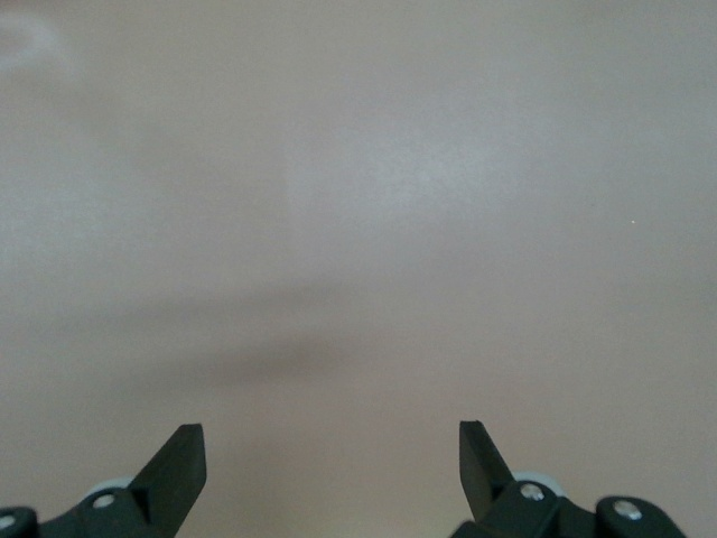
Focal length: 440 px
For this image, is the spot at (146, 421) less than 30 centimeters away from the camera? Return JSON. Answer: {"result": false}
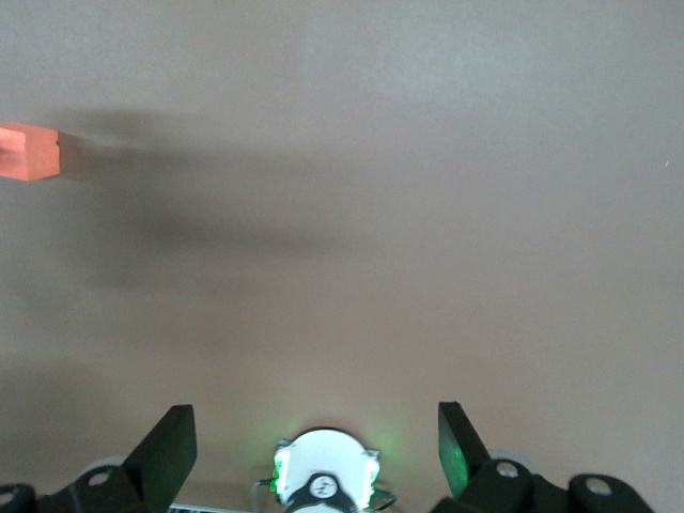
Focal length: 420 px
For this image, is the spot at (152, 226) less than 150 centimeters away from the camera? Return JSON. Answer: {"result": true}
